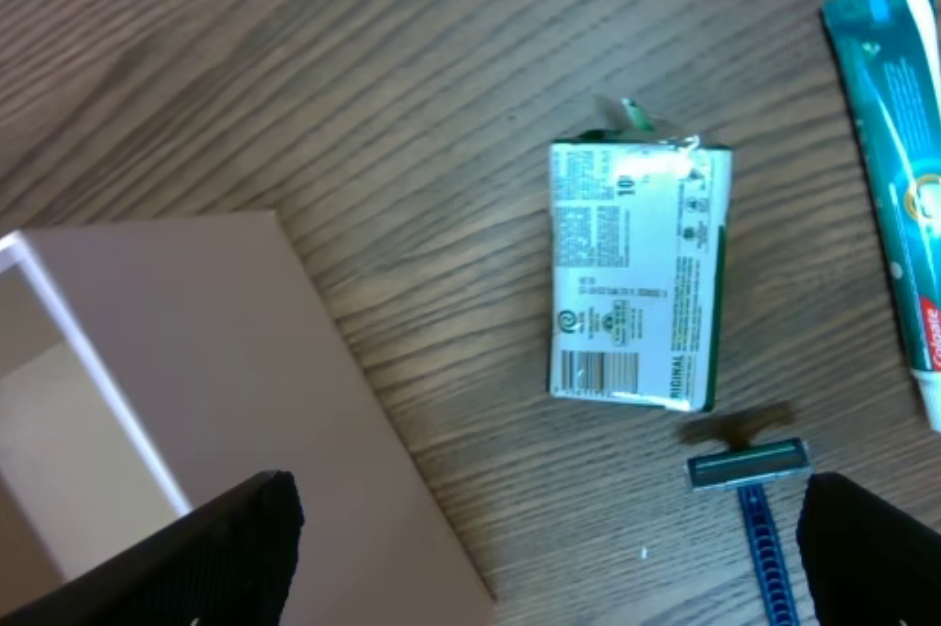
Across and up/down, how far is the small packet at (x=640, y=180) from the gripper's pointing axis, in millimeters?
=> right by 31, then up by 21
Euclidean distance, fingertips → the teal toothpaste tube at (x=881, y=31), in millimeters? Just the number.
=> 186
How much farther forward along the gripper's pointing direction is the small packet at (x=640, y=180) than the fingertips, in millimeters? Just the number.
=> 115
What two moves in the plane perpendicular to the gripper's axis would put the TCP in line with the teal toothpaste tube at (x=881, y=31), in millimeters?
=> right by 108, then up by 64
